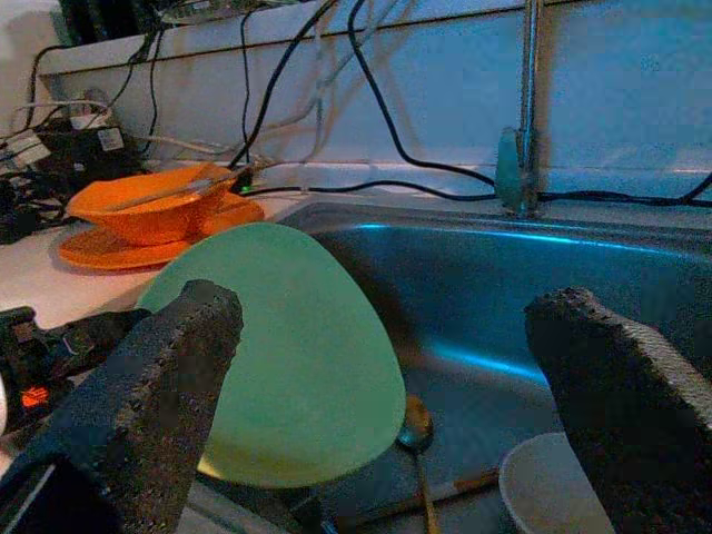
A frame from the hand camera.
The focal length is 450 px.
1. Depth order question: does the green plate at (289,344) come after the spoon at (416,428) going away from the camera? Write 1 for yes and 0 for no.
0
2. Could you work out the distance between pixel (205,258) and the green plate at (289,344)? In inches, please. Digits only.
3.9
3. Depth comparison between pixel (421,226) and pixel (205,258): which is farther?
pixel (421,226)
